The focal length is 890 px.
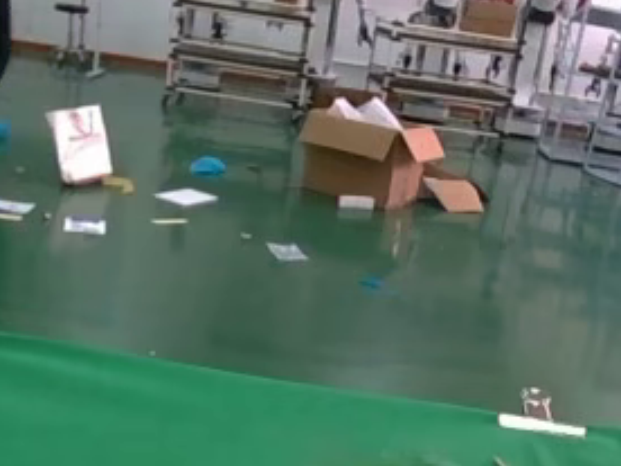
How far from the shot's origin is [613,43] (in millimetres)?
5536

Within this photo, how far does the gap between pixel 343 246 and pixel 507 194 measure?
57.28 inches

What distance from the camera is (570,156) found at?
18.227 ft

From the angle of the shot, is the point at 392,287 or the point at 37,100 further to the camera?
the point at 37,100

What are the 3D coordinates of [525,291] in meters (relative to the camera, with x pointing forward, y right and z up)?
(3.335, 0.817, -0.223)

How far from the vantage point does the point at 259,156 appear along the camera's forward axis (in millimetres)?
4664

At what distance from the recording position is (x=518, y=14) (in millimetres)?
5437

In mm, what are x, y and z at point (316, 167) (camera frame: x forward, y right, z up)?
(4211, 28, 303)

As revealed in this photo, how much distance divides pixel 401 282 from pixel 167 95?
269.7 centimetres

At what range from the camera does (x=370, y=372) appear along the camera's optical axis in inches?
97.60

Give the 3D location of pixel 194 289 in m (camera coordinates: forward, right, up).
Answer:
(2.846, -0.371, -0.183)

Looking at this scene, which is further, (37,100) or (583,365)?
(37,100)

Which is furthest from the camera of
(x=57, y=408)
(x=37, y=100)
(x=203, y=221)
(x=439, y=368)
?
(x=37, y=100)

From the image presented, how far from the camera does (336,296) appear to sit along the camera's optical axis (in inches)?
117.96

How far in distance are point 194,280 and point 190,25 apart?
2.863 meters

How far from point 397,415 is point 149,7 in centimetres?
530.7

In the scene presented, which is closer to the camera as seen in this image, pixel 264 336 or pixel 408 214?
pixel 264 336

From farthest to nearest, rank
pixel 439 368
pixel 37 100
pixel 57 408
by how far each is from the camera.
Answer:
pixel 37 100, pixel 439 368, pixel 57 408

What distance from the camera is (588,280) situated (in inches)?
140.74

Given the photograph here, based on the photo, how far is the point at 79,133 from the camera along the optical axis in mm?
3658

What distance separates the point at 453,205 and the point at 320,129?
0.723m

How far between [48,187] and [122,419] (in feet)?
10.042

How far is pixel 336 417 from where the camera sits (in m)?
0.753
